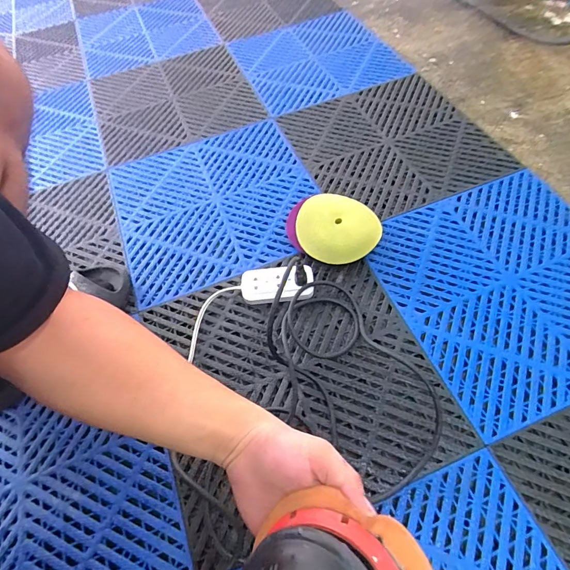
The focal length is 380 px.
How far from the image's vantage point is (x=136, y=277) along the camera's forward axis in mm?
701

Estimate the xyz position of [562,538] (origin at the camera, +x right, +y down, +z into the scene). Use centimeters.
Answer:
(32.9, 30.1, 45.5)

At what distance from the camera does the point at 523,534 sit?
46.0cm

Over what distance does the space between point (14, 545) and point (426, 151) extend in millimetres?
959

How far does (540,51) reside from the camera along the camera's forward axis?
1.038 m

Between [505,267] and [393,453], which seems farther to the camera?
[505,267]

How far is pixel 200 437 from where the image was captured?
32.8cm

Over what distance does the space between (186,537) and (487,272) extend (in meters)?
0.603

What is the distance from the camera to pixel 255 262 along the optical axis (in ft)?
2.297

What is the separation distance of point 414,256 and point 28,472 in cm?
67.8

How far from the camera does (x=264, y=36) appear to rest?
1.167 m

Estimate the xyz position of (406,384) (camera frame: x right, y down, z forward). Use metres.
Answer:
(0.179, 0.147, 0.564)

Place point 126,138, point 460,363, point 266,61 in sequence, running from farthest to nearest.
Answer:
point 266,61 > point 126,138 > point 460,363

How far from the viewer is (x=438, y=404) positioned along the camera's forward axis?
0.545m

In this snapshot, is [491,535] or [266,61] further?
[266,61]

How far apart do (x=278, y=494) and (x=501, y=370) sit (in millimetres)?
416

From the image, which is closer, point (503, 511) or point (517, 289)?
point (503, 511)

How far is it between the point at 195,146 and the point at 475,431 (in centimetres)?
79.3

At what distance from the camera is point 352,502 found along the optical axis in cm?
27.2

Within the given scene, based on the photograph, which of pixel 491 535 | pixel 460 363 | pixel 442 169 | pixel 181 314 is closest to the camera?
pixel 491 535

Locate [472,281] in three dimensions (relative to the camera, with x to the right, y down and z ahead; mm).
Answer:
(316, -7, 647)

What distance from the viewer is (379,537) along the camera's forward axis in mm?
256

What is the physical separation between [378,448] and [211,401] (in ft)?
0.958
